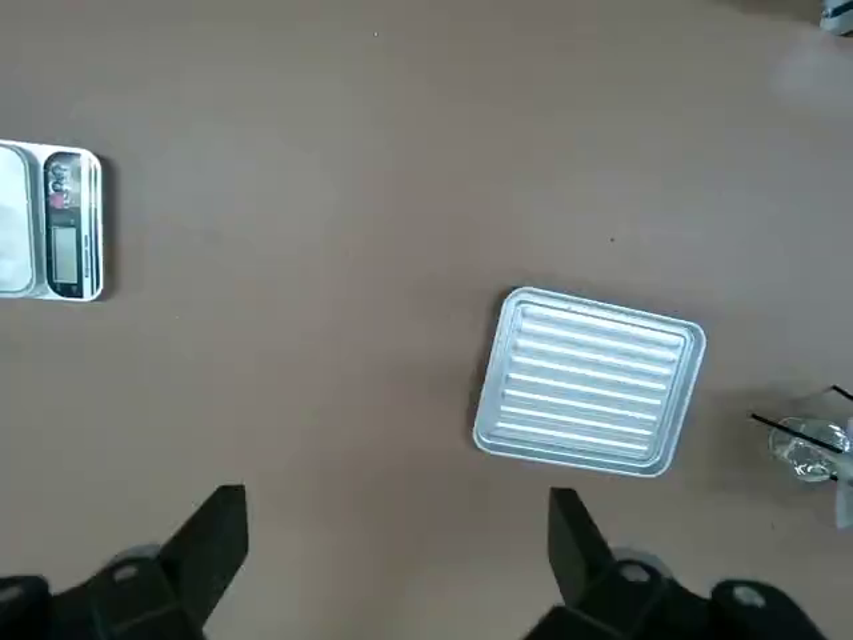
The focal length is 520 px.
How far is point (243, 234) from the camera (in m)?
0.539
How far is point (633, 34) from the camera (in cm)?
55.3
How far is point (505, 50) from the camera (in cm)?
54.0
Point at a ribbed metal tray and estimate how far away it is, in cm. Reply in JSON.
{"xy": [588, 387], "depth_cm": 61.6}
